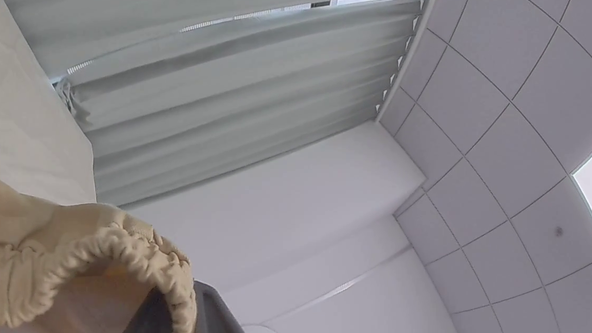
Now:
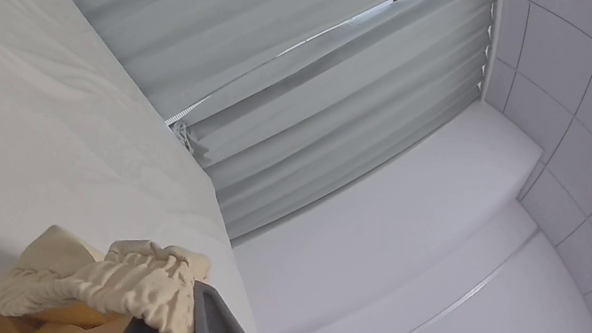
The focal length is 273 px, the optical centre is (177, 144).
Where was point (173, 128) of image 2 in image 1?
[57, 86]
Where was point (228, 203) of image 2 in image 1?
[105, 172]
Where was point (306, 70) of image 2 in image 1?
[202, 53]
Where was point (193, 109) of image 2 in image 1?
[79, 69]
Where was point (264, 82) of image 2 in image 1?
[157, 56]
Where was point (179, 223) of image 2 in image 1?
[26, 181]
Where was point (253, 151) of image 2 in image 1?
[138, 123]
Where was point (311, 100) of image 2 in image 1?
[203, 83]
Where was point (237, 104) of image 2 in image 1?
[126, 73]
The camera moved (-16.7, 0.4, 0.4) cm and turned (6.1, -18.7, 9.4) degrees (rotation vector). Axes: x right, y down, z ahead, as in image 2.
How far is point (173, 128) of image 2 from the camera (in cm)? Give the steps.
Match in image 1: (57, 86)
Lens distortion: too large to triangulate
Depth ≈ 144.4 cm
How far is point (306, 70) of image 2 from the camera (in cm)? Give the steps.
Match in image 1: (202, 53)
Lens distortion: too large to triangulate
Depth ≈ 132.3 cm
